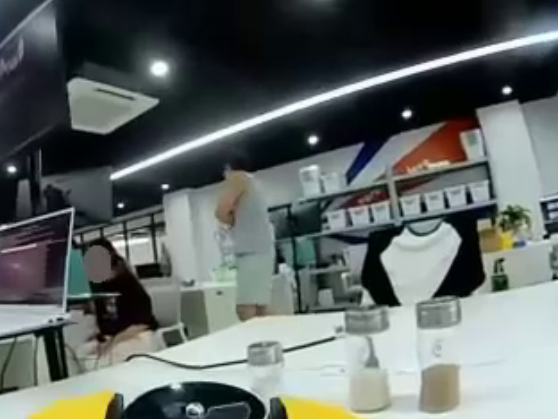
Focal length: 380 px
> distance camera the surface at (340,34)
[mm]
Depth: 3421 mm.
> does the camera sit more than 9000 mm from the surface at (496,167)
nope
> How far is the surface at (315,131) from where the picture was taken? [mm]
I'd estimate 4893 mm.
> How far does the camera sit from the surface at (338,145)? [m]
Roughly 4.871 m.
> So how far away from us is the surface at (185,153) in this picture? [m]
It's about 4.693 m away.
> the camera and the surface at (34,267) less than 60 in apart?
yep
